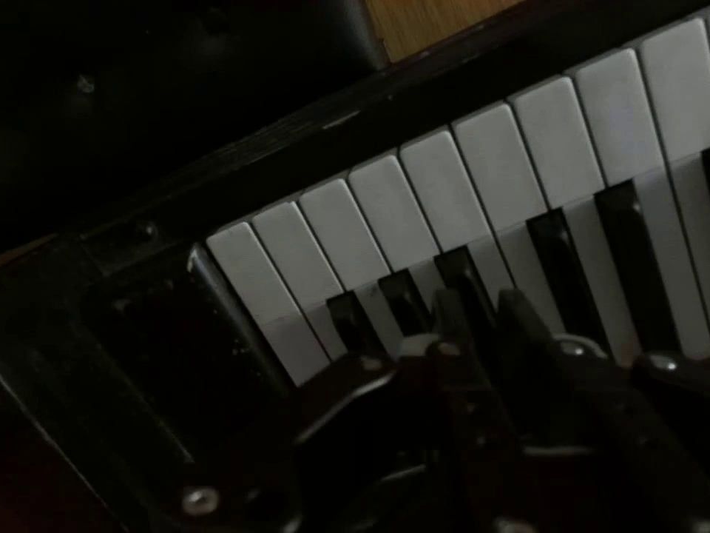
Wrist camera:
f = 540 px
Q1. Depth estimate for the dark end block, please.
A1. Approx. 10.3 inches.

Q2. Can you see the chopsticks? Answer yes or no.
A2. No.

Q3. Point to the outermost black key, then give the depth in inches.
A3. (350, 320), 9.5 inches

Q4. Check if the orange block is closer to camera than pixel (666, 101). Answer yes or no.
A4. Orange block not visible.

